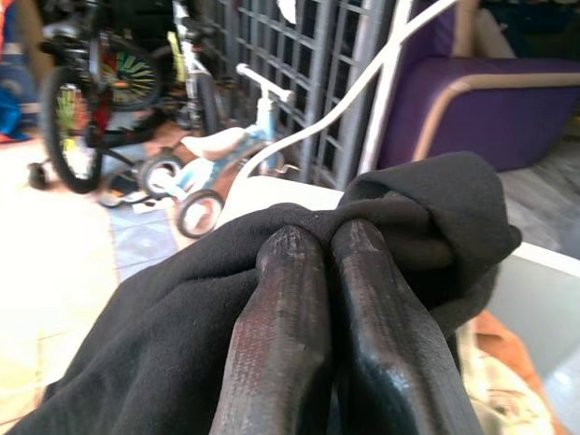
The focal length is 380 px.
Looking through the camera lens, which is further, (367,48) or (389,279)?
(367,48)

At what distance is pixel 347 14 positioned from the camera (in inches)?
42.12

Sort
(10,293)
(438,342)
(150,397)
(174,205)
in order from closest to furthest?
(438,342), (150,397), (10,293), (174,205)

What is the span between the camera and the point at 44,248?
1.132 metres

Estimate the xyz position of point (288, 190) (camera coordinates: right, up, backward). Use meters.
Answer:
(-0.002, 0.027, -0.382)

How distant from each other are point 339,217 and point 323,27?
44.42 inches

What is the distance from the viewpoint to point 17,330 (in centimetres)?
92.4

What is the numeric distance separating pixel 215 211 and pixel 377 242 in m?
1.129

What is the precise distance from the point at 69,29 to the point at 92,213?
60.8 centimetres

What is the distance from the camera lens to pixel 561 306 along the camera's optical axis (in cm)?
33.4

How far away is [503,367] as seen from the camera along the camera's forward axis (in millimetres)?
248

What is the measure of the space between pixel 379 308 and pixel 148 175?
132.8 centimetres

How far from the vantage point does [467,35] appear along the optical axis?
1.292m

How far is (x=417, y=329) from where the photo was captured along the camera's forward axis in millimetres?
61

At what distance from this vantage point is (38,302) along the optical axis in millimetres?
987

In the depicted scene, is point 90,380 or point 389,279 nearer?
point 389,279

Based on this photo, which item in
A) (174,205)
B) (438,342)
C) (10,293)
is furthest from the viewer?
(174,205)

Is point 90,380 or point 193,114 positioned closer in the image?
point 90,380

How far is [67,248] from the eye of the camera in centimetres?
113.8

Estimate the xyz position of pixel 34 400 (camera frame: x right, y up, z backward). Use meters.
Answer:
(-0.538, -0.386, -0.801)

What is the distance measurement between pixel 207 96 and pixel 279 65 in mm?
295

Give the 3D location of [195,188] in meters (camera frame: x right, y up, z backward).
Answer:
(-0.304, 0.096, -1.219)

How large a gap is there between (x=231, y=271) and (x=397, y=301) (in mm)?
52
